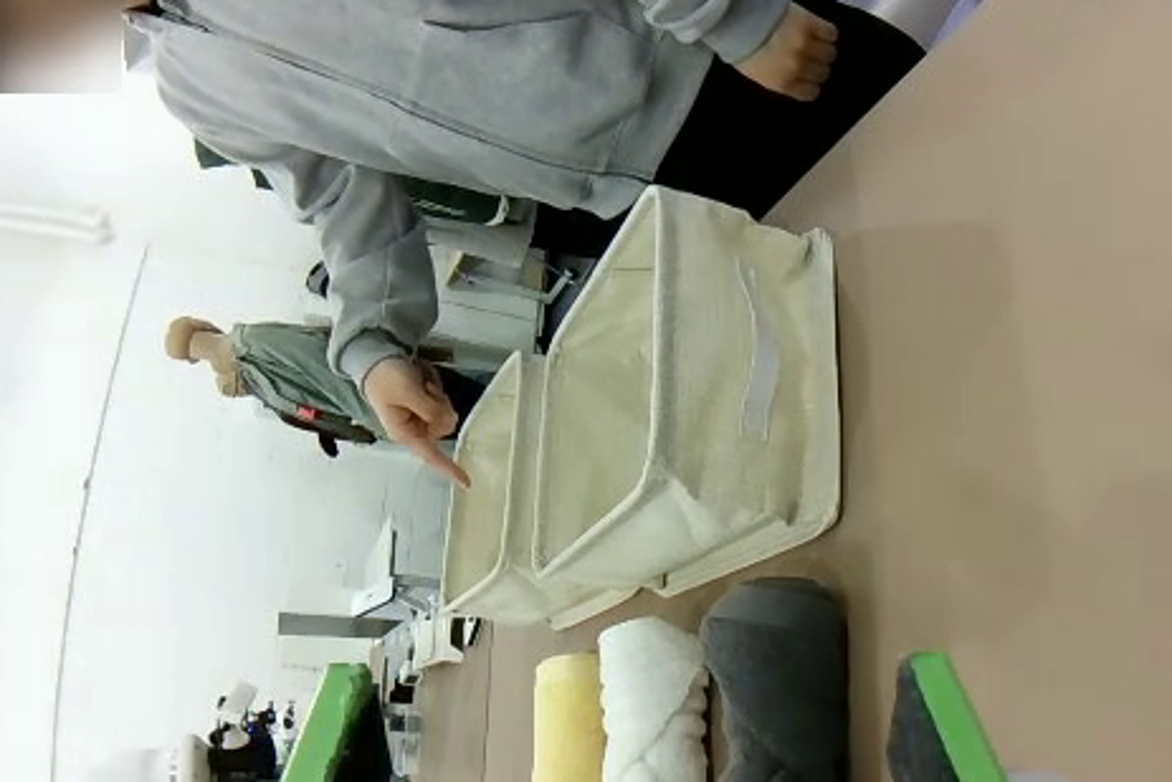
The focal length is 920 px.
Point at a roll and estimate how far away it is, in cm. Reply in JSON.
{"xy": [656, 684], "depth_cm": 63.8}
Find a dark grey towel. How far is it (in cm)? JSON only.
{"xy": [773, 639], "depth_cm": 50.7}
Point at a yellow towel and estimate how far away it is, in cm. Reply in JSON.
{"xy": [565, 780], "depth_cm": 78.4}
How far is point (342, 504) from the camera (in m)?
5.730
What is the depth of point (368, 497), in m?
5.829
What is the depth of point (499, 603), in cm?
90.1
